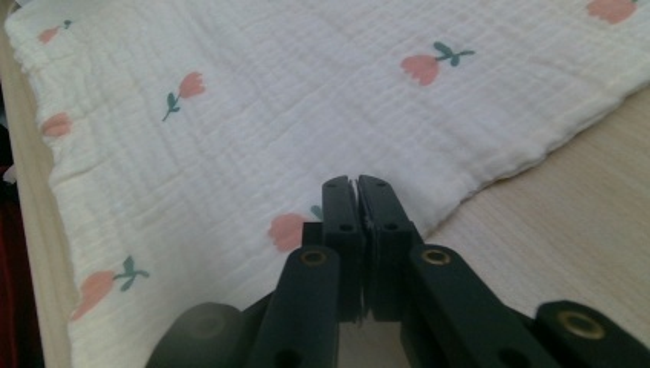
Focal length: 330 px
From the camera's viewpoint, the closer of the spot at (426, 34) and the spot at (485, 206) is the spot at (485, 206).
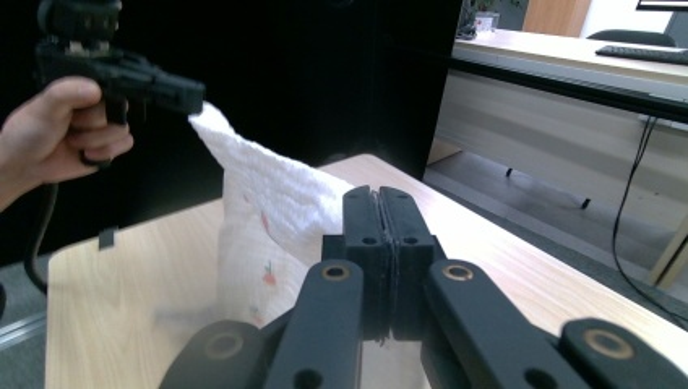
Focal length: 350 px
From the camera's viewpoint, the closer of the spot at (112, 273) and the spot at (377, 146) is the spot at (112, 273).
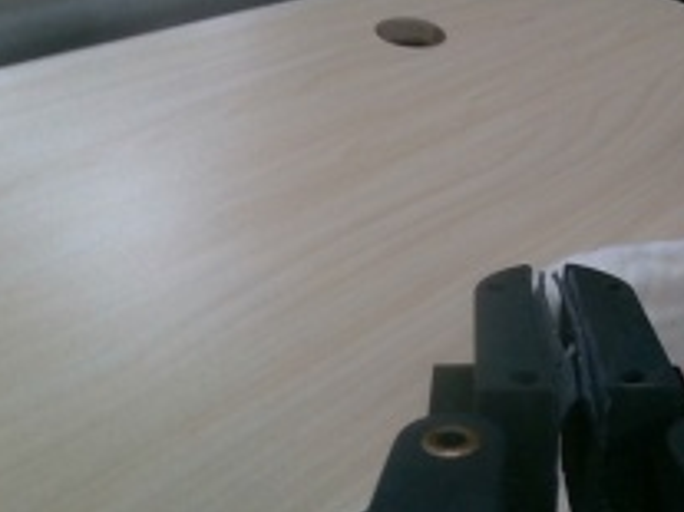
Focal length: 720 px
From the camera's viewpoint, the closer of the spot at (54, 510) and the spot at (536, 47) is the spot at (54, 510).
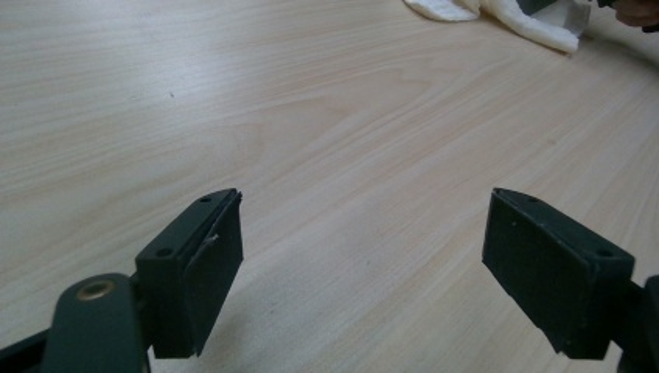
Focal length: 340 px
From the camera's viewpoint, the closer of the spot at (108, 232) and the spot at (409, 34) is the spot at (108, 232).
